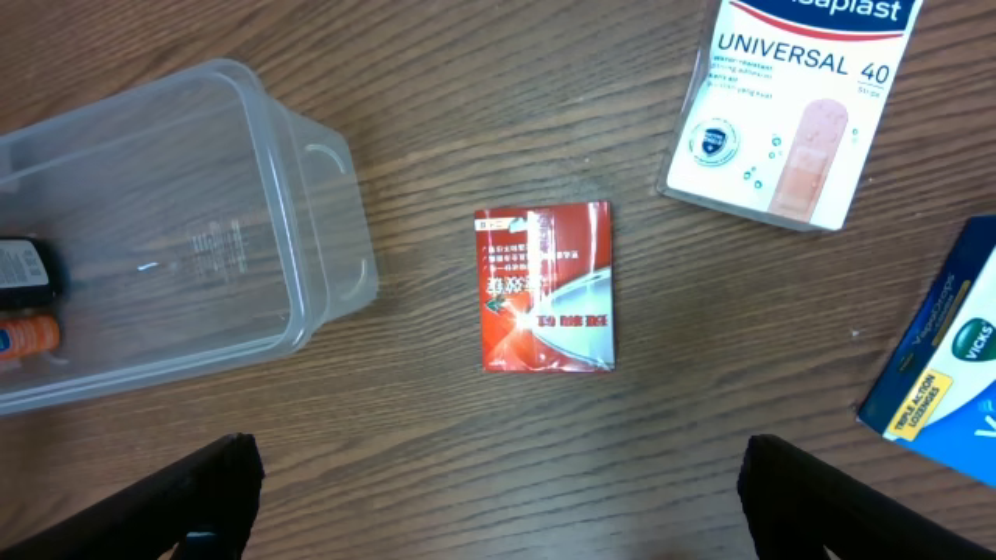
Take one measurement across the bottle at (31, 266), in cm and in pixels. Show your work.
Real size ≈ 4.7 cm
Edge pixels: (31, 240), (31, 307)
Size in pixels = 307 - 240 = 67 px
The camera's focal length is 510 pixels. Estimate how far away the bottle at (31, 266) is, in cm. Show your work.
Distance from the camera = focal length * real size / size in pixels = 510 * 4.7 / 67 = 35.8 cm
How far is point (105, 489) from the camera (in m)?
0.381
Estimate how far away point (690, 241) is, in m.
0.271
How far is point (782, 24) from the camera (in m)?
0.219
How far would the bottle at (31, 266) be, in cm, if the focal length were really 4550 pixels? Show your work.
Distance from the camera = focal length * real size / size in pixels = 4550 * 4.7 / 67 = 319.2 cm
